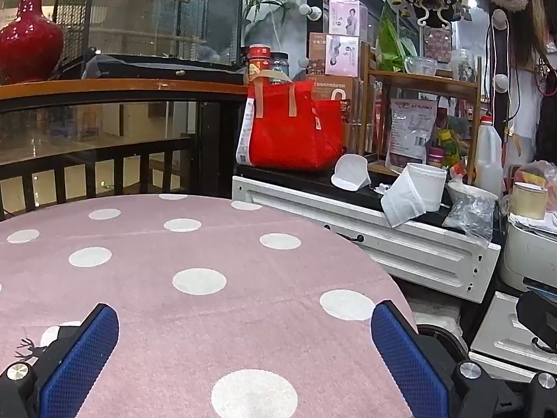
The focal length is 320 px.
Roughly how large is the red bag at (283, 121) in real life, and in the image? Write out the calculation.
Physical size ≈ 30.2 cm
Edges: (244, 114), (341, 133)
Size in pixels = √((341 − 244)² + (133 − 114)²) = 99 px
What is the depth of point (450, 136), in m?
0.779
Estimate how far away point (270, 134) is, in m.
0.904
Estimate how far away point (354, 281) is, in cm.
42.1
